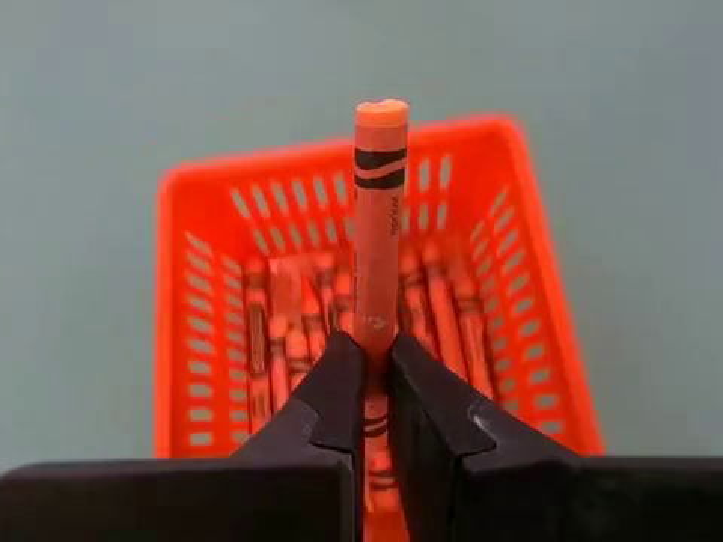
camera-to-orange tray at <205, 301> distance (centimeters) = 16
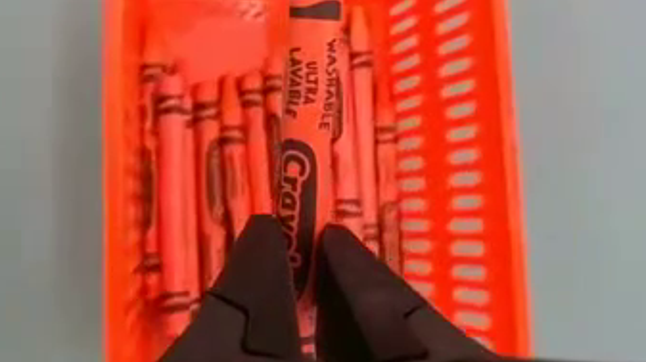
camera-to-orange basket at <468, 106> distance (centimeters) = 19
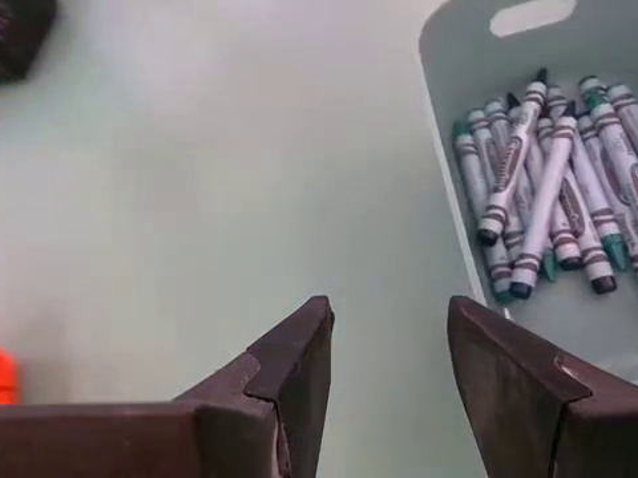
camera-to-point <36, 39> distance (centimeters) = 37
